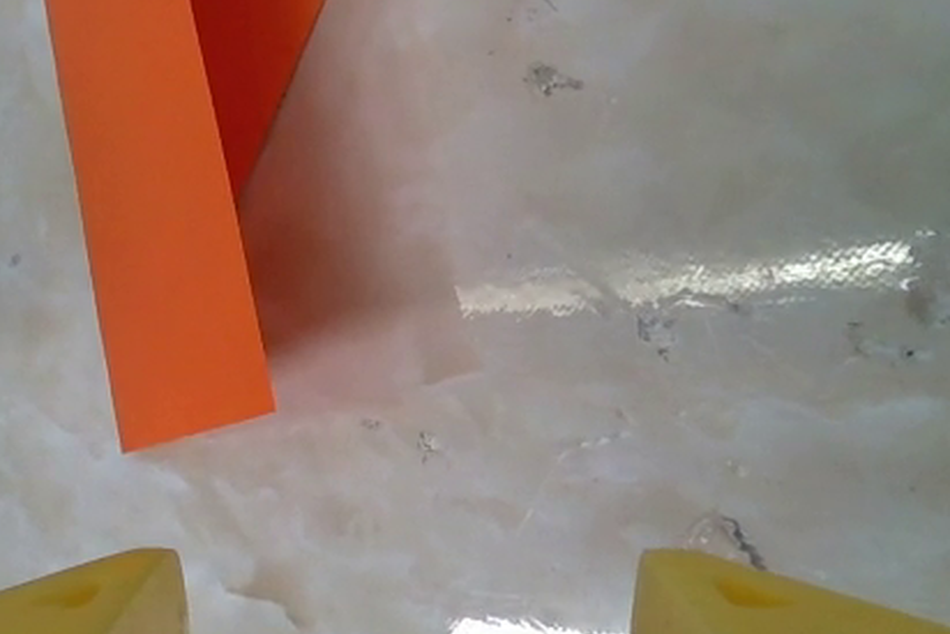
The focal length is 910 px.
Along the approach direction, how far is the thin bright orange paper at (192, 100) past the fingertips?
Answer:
10.6 cm or so.
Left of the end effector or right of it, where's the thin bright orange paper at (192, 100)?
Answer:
Left, as far as I can tell.
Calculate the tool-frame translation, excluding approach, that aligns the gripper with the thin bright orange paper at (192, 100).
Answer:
The gripper should go 4.2 cm to the left and 2.1 cm up.
